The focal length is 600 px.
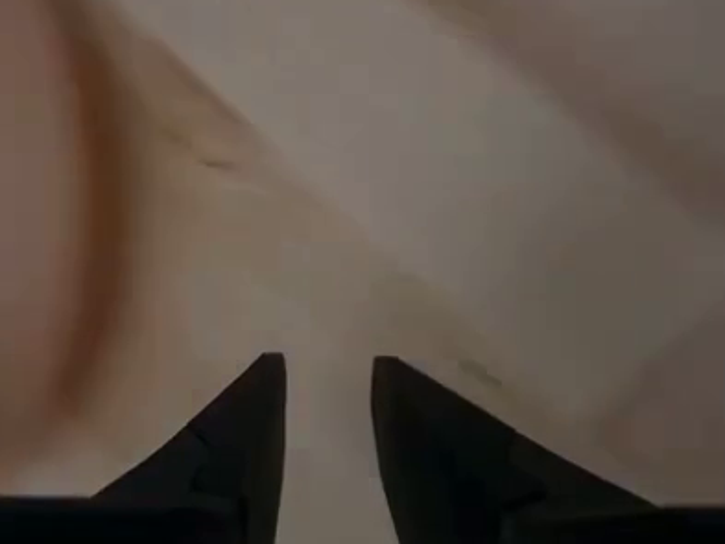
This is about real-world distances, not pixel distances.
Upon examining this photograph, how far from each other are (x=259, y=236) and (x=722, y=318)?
0.270 ft

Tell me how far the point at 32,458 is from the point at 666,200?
6.26 inches

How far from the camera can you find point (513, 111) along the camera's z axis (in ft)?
0.353

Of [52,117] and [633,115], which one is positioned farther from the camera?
[52,117]

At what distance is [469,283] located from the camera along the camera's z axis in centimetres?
11.1

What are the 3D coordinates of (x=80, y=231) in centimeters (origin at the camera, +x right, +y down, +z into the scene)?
(-7.3, -1.0, 14.6)

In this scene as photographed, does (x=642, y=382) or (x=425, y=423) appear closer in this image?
(x=425, y=423)

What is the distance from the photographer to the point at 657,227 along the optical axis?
0.101m

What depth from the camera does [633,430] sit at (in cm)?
10.3

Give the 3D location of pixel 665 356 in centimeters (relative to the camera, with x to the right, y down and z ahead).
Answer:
(4.7, 1.4, 10.1)

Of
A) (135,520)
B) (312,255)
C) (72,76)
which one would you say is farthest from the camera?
(72,76)

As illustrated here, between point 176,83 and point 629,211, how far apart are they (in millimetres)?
95

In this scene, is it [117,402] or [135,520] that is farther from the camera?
[117,402]

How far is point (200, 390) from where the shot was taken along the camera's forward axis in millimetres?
131

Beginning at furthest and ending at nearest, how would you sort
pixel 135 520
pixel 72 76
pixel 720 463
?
pixel 72 76, pixel 720 463, pixel 135 520

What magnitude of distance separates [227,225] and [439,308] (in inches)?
1.91

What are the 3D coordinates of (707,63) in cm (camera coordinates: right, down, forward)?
(5.2, -3.2, 9.8)

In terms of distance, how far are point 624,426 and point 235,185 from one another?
8.6 cm

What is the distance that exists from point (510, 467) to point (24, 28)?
0.521ft

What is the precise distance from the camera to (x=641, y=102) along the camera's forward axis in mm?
101

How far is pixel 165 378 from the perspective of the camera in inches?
5.28

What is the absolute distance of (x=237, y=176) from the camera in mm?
126

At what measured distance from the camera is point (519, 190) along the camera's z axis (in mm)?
108
